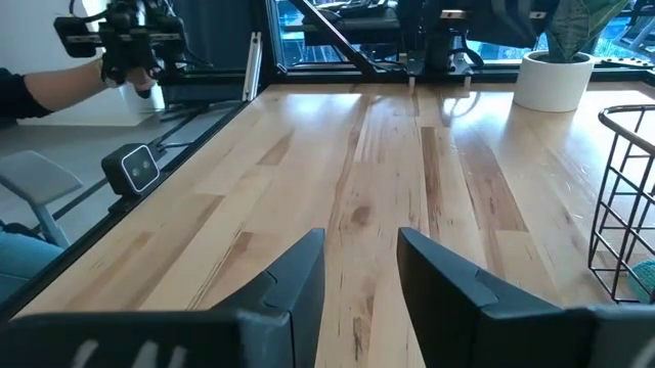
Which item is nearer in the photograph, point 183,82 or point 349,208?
point 349,208

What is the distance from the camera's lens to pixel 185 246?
30.5cm

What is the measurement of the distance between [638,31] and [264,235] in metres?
3.243

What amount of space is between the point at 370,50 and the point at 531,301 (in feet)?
2.501

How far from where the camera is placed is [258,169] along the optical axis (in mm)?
418

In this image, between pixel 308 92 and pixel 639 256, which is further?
pixel 308 92

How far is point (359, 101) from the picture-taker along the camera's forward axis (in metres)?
0.604

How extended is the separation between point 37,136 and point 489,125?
142.18 inches

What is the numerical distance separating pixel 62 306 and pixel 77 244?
0.246 ft

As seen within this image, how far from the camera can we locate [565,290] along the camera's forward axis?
239 millimetres

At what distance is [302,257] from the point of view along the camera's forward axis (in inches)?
3.19

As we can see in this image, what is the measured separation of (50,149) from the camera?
8.360ft

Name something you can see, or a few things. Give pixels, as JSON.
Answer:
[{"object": "sleeve", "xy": [12, 95]}]

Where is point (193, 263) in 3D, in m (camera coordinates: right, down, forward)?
(-0.118, 0.067, 0.287)

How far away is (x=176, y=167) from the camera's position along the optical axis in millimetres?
431

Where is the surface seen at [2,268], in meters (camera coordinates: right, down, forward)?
(-0.617, 0.156, 0.620)

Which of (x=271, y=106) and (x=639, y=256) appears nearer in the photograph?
(x=639, y=256)

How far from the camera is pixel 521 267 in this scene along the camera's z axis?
10.27 inches
